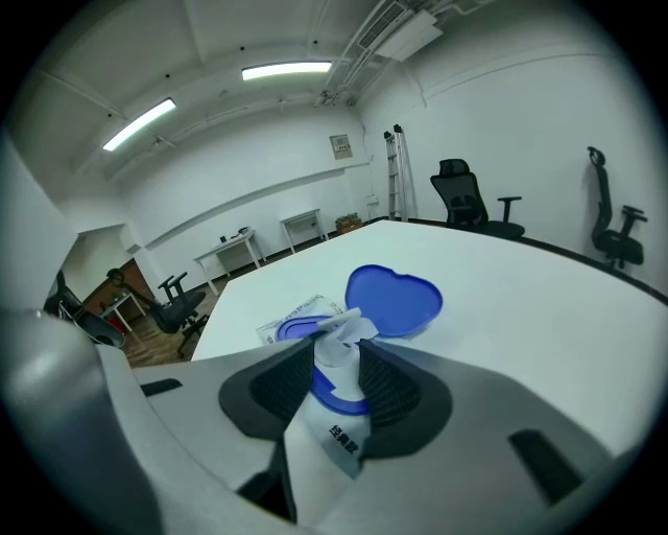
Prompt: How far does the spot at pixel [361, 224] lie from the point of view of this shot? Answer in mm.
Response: Estimated at 3415 mm.

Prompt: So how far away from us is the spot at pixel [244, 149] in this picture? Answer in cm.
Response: About 234.2 cm from the camera.

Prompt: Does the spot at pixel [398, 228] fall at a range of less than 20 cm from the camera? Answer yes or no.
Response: no

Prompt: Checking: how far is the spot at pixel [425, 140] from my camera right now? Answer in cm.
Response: I'd estimate 185.9 cm.

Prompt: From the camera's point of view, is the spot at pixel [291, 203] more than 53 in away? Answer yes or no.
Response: yes

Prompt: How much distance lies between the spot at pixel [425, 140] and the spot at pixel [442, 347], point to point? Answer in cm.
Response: Around 292.1 cm.

